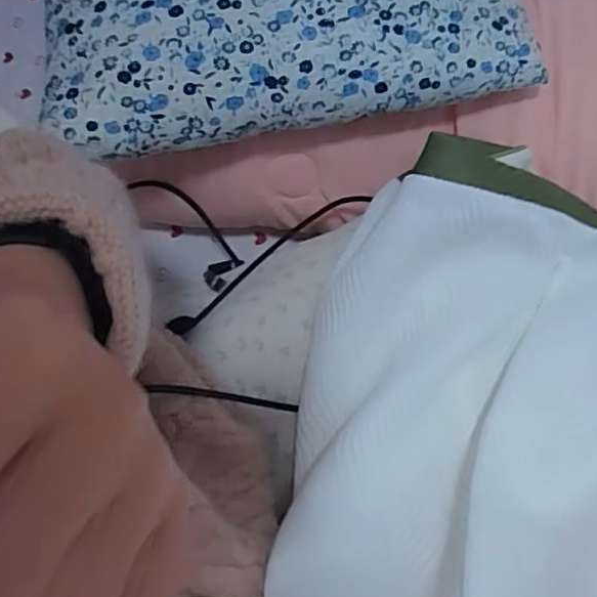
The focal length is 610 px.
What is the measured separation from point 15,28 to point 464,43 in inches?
22.56

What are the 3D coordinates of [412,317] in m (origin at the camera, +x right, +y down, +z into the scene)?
(0.080, 0.012, 0.422)

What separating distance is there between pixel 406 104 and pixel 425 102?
1.6 cm

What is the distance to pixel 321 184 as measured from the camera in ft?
1.781

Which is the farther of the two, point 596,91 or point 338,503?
point 596,91

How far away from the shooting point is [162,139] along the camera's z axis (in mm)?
450

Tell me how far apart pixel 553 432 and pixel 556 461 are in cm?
1.9

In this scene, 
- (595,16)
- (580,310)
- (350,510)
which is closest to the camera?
(350,510)

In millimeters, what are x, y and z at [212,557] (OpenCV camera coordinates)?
(-46, 146, 384)

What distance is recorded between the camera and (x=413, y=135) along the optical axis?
503 millimetres

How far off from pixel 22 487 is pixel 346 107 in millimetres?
394

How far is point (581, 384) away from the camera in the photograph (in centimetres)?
43.0

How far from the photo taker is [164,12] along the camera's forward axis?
427mm

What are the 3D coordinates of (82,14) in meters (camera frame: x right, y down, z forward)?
(-0.154, -0.206, 0.439)

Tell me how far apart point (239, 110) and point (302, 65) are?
57 mm

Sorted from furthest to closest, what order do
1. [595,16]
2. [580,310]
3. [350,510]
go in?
1. [595,16]
2. [580,310]
3. [350,510]

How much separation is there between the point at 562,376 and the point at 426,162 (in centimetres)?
18.3

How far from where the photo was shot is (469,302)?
1.367ft

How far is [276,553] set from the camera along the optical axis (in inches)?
15.89

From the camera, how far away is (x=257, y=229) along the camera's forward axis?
2.077 feet

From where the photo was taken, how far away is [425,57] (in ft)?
1.409

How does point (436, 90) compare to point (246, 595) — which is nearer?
point (246, 595)

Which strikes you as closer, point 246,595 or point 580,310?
point 246,595
